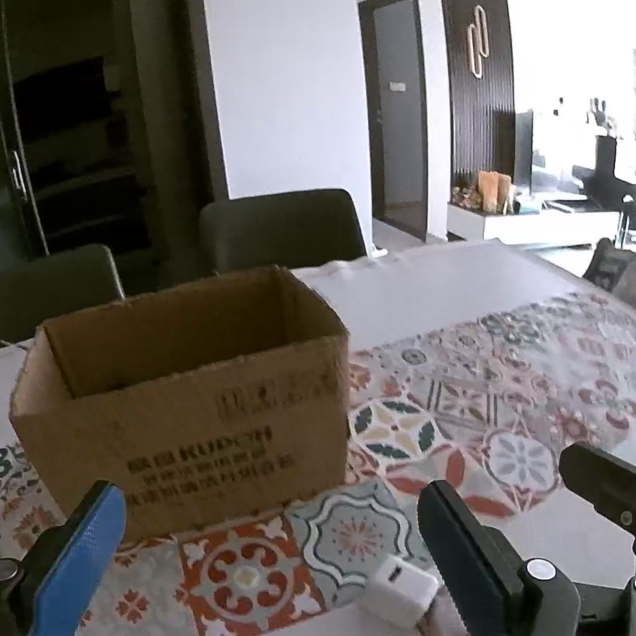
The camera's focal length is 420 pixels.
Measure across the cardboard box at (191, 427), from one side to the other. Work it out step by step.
Real size ≈ 20.5 cm
Edges: (157, 293), (216, 522)
Size in the image = √((216 - 157)² + (522 - 293)²) = 236 px
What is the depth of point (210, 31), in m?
1.05
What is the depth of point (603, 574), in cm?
22.7
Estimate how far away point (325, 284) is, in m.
0.70
